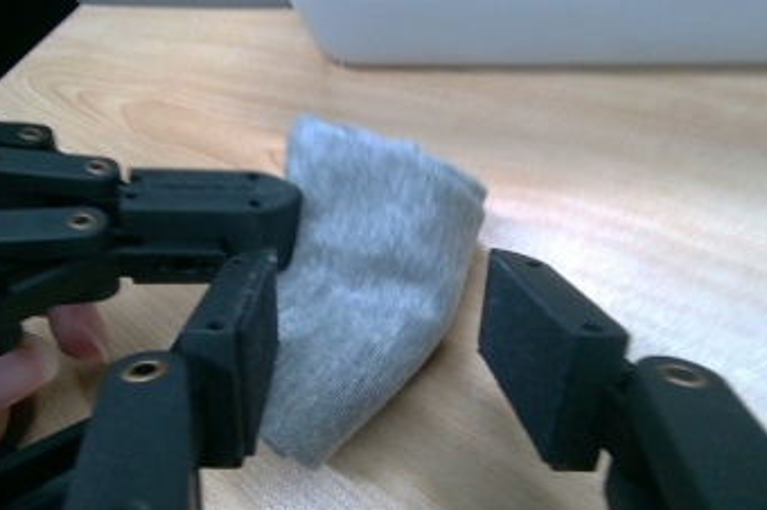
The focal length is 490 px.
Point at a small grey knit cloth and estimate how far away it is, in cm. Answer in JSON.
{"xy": [391, 210], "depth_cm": 9.6}
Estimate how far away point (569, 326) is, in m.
0.068
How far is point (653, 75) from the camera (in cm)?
14.7
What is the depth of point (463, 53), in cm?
17.2
